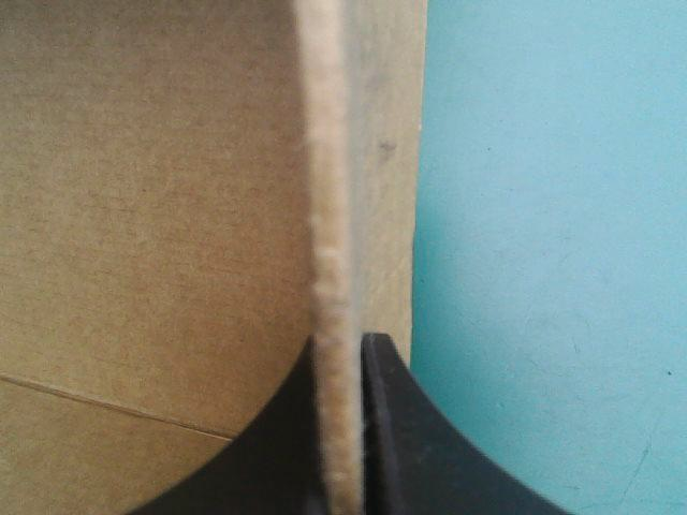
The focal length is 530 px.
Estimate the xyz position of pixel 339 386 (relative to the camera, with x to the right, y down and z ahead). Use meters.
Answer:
(0.000, 0.028, 0.096)

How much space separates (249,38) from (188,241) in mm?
62

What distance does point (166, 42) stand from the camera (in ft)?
0.488

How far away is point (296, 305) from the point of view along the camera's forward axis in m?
0.163

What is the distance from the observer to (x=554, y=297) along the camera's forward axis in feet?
0.899

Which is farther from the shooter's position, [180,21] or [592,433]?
[592,433]

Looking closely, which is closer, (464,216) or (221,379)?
(221,379)

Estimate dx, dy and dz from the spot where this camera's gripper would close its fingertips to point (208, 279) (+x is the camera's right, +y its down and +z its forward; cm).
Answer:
(-4.3, -1.8, 4.2)

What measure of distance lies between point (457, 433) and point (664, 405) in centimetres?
22.5

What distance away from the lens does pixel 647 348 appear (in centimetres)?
26.0

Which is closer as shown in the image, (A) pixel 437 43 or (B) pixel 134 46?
(B) pixel 134 46

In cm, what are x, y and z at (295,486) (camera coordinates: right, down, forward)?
(-0.6, 3.1, 6.5)

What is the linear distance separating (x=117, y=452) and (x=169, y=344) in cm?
4.0

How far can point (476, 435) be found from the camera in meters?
0.268

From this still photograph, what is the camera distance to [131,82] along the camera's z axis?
0.152 meters

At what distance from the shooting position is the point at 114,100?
15.4 centimetres

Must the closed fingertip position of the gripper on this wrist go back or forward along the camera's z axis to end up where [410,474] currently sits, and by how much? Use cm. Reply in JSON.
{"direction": "back", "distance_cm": 5.4}

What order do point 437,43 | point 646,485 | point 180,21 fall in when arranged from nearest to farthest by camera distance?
point 180,21, point 646,485, point 437,43

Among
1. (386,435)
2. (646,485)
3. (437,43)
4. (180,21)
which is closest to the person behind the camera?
(386,435)

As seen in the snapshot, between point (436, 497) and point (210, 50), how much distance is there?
12.7 cm

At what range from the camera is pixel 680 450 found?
0.248 metres

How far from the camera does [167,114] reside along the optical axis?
0.154 metres

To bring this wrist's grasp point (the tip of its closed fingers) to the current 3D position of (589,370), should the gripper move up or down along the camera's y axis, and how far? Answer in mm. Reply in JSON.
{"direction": "down", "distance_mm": 36}

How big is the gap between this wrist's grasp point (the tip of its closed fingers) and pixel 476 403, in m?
0.172

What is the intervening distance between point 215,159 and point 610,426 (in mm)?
225

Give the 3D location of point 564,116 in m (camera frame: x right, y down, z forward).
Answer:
(0.122, -0.064, 0.294)
